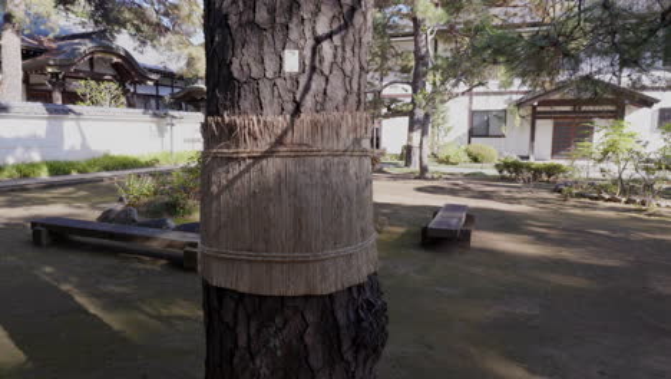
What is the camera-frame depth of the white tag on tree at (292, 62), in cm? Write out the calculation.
Opposite edges: (291, 49), (291, 73)
Physical span across the line of sight ≈ 7.3 cm
Apparent span = 73 − 49 = 24 px
Focal length ≈ 460 px
Distance from the camera = focal length × physical span / apparent span = 460 × 7.3 / 24 = 139.9 cm
